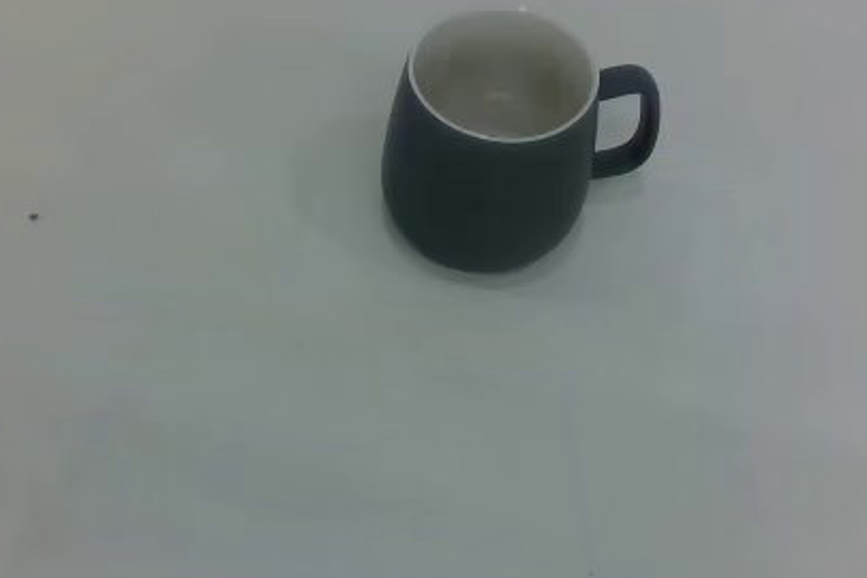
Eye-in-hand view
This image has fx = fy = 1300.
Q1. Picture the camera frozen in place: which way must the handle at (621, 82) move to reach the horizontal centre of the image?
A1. left

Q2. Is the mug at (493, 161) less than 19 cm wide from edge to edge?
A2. yes

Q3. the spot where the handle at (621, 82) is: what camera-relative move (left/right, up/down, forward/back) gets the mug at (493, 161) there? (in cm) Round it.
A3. 6 cm right, then 5 cm up, then 7 cm forward

